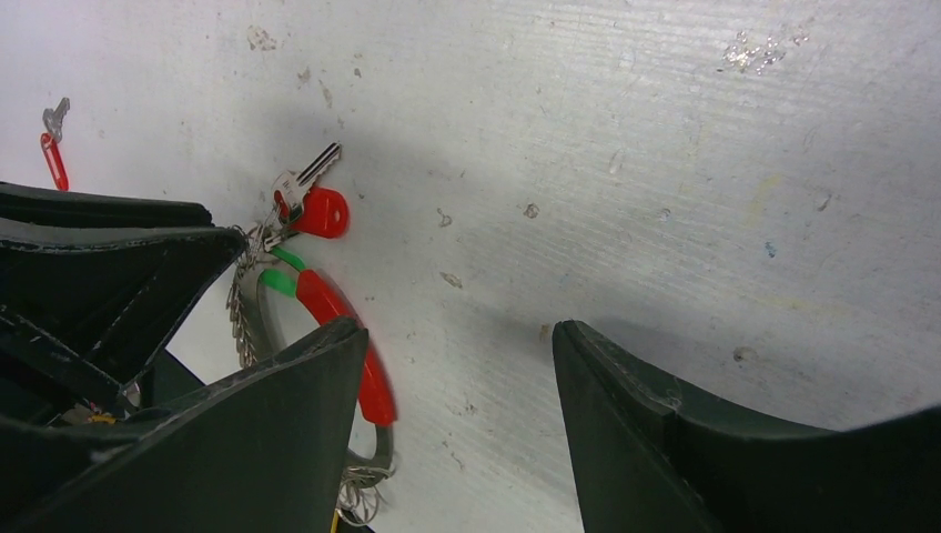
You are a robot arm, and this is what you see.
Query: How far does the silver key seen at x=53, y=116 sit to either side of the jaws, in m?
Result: 0.322 left
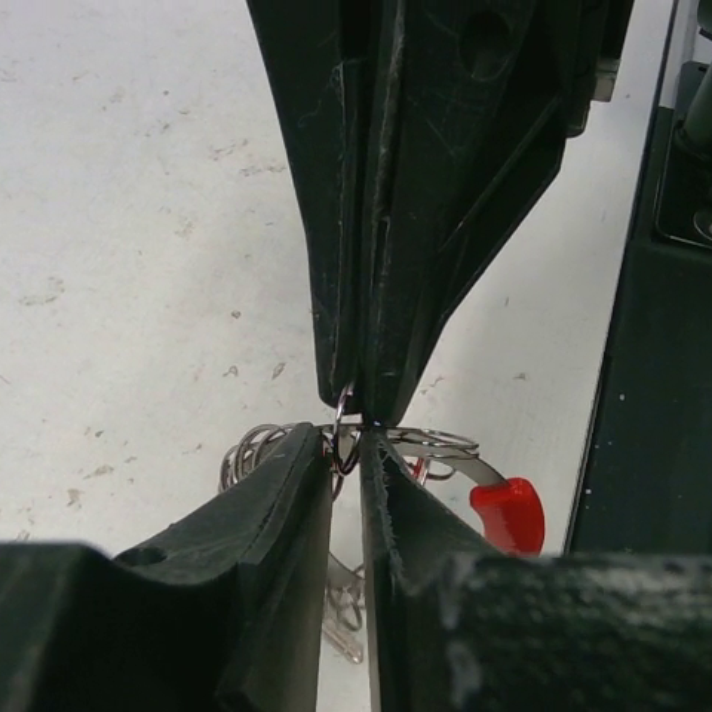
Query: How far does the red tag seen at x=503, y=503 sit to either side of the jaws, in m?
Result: 0.044 right
